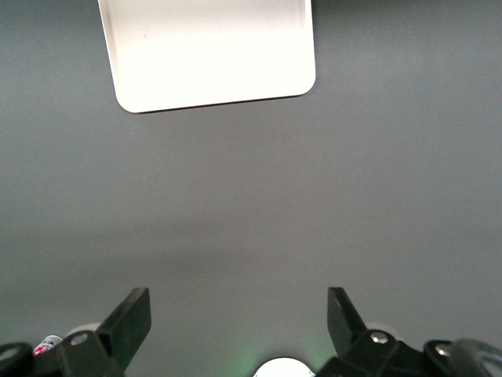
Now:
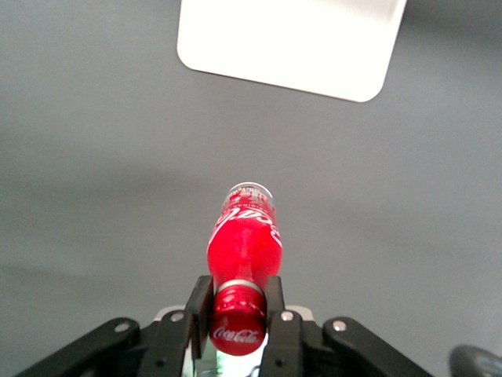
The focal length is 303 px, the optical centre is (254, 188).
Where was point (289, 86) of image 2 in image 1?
[228, 101]
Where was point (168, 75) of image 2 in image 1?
[116, 125]
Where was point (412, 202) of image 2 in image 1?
[393, 178]
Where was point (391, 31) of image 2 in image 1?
[307, 21]
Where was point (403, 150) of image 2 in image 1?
[363, 128]
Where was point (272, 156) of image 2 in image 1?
[234, 171]
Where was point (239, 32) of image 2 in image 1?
[167, 67]
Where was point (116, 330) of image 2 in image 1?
on the gripper
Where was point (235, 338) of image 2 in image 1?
moved
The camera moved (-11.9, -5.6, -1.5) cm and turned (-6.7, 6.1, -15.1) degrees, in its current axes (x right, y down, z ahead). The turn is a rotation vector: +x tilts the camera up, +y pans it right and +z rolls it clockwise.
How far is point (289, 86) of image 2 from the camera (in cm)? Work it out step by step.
Match in image 1: (228, 101)
Lens distortion: small
With the camera's turn undone = (228, 101) rotated by (6.7, -6.1, 15.1) degrees = (223, 52)
Shift in x = 223 - 289 = -66 px
Pixels from centre = 223 - 254 = -31 px
Depth = (focal length * move right - pixels from centre * move ahead) / shift = (303 * (-11.9) - (-31) * (-1.5)) / (-66) = (-3605.7 - 46.5) / (-66) = -3652.2 / (-66) = 55.3 cm
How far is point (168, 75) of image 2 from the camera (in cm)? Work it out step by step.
Match in image 1: (116, 125)
Lens distortion: small
With the camera's turn undone = (116, 125) rotated by (6.7, -6.1, 15.1) degrees = (97, 41)
Shift in x = 97 - 168 = -71 px
Pixels from centre = 97 - 254 = -157 px
Depth = (focal length * move right - pixels from centre * move ahead) / shift = (303 * (-11.9) - (-157) * (-1.5)) / (-71) = (-3605.7 - 235.5) / (-71) = -3841.2 / (-71) = 54.1 cm
